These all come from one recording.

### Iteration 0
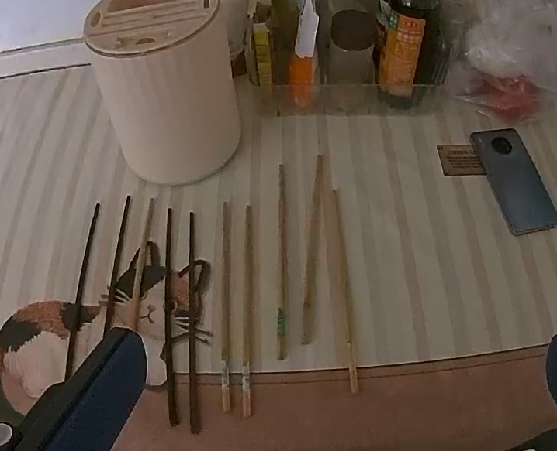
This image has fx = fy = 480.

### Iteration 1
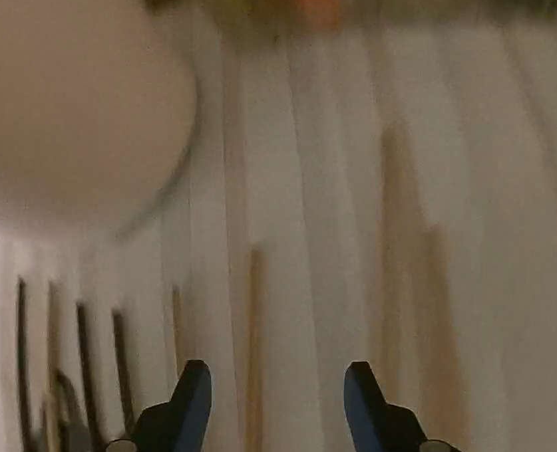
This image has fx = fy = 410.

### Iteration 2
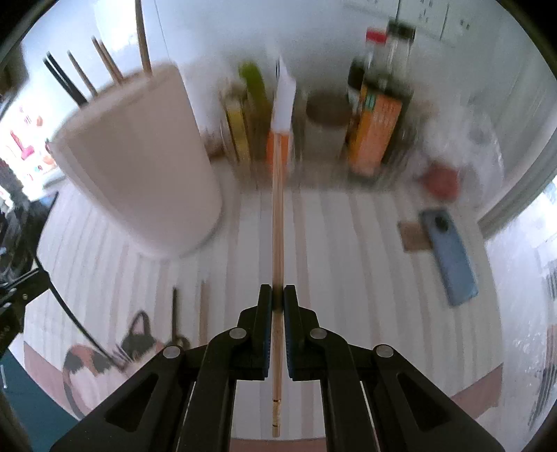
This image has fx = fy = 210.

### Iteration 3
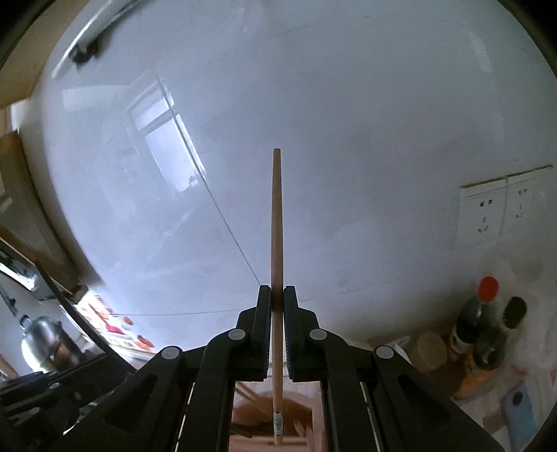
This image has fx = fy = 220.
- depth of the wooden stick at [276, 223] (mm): 127
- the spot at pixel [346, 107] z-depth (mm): 167
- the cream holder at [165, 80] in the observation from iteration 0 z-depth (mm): 377
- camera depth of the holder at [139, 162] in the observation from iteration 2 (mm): 138
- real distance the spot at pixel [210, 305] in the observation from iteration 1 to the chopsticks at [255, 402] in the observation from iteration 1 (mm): 55
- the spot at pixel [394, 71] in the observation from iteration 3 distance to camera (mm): 140
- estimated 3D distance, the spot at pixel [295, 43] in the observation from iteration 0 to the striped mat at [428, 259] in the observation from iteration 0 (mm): 255
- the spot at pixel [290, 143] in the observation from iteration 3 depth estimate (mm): 189
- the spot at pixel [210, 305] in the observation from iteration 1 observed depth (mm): 209
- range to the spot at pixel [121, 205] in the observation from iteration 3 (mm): 242
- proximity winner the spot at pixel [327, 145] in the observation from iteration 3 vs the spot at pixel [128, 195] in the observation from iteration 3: spot at pixel [327, 145] in the observation from iteration 3
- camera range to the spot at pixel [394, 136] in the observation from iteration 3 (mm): 171
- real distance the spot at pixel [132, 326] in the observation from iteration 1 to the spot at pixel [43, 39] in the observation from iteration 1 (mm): 156
